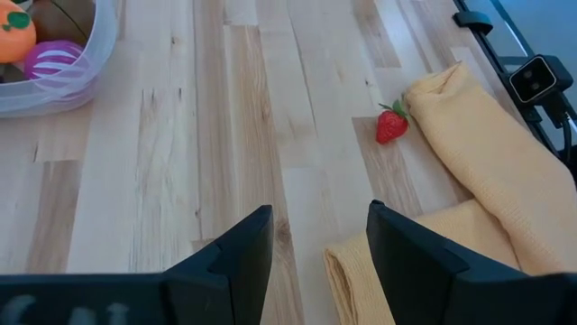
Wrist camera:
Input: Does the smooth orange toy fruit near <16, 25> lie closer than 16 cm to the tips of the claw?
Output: no
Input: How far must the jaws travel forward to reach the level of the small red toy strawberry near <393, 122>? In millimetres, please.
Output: About 200 mm.
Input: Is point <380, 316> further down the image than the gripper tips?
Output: Yes.
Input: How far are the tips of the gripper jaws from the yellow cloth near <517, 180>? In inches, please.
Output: About 11.4 in.
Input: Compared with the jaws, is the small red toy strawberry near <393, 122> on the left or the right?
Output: Right, as far as I can tell.
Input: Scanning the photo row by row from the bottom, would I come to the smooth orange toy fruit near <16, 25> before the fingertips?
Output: No.
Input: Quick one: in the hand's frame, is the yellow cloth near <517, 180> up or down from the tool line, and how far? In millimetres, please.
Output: It's 59 mm down in the gripper's frame.
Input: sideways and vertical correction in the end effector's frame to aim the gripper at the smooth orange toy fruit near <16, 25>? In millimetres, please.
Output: It's 231 mm left and 81 mm up.
